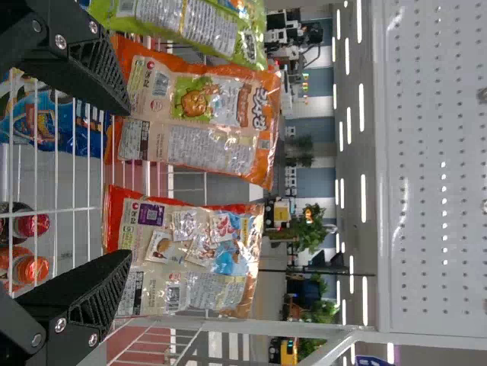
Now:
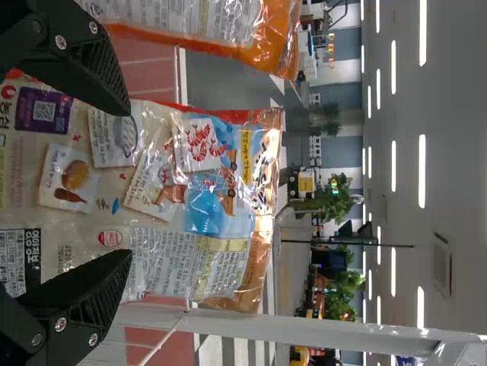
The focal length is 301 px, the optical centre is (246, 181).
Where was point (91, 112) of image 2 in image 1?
[173, 215]
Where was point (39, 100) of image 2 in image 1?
[149, 209]
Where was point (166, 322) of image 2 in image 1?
[194, 325]
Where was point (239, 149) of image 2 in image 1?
[241, 229]
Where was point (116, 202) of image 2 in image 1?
[181, 258]
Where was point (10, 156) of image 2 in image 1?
[134, 237]
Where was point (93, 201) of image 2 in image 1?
[169, 258]
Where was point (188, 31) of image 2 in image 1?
[217, 169]
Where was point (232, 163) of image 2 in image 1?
[238, 236]
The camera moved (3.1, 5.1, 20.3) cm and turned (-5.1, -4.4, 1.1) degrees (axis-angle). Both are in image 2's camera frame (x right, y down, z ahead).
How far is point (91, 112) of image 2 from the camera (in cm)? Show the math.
Match in image 1: (173, 215)
Lens distortion: small
Without the rotation = (173, 215) rotated by (5.1, 4.4, -1.1) degrees = (198, 189)
Disparity in x = 198 − 91 = 107 px
Pixels from centre = 198 − 246 = -48 px
Depth = (focal length × move right − pixels from centre × move ahead) / disparity = (301 × 3.1 − (-48) × 20.3) / 107 = (933.1 − (-974.4)) / 107 = 1907.5 / 107 = 17.8 cm
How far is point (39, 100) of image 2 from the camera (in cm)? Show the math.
Match in image 1: (149, 209)
Lens distortion: small
Without the rotation = (149, 209) rotated by (5.1, 4.4, -1.1) degrees = (175, 183)
Disparity in x = 175 − 39 = 136 px
Pixels from centre = 175 − 246 = -71 px
Depth = (focal length × move right − pixels from centre × move ahead) / disparity = (301 × 3.1 − (-71) × 20.3) / 136 = (933.1 − (-1441.3)) / 136 = 2374.4 / 136 = 17.5 cm
